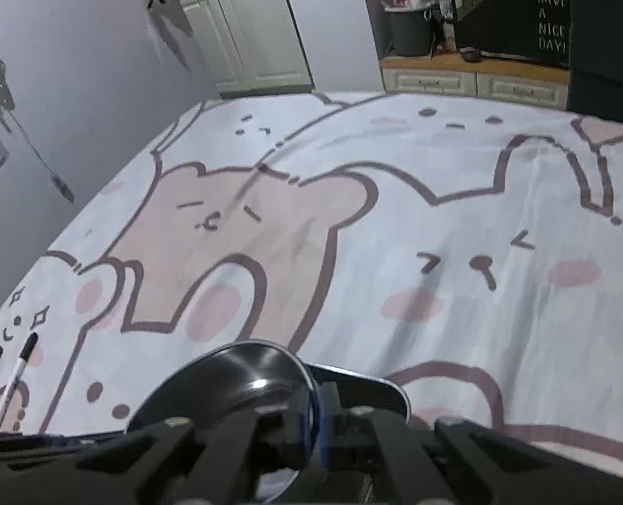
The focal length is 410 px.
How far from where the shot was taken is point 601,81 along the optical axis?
805 millimetres

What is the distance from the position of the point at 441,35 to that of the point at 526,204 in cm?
193.7

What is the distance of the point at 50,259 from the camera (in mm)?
499

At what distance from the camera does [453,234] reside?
1.110ft

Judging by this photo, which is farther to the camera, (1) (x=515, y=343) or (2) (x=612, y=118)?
(2) (x=612, y=118)

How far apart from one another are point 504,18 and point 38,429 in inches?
84.00

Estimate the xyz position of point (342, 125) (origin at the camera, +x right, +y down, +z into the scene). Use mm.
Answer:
(39, -168, 520)

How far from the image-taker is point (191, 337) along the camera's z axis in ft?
1.091

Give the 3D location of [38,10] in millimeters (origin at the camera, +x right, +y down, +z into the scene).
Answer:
(-595, -560, 635)

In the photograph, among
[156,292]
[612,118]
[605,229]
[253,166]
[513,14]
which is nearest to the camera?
[605,229]

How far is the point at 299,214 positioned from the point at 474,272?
0.183 m

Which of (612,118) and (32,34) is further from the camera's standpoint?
(612,118)

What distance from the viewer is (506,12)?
59.78 inches

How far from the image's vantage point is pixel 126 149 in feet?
3.096

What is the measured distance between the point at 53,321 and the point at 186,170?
269 mm

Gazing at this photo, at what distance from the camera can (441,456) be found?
75mm

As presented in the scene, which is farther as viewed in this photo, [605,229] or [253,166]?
[253,166]

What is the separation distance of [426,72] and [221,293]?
1.934 m

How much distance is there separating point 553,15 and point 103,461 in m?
2.080

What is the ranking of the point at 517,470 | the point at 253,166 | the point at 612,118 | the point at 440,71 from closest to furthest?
1. the point at 517,470
2. the point at 253,166
3. the point at 612,118
4. the point at 440,71

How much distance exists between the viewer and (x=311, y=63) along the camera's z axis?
7.097 ft

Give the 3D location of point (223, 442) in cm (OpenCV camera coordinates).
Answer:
(-1.9, 3.9, 7.7)

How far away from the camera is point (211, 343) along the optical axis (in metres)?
0.322
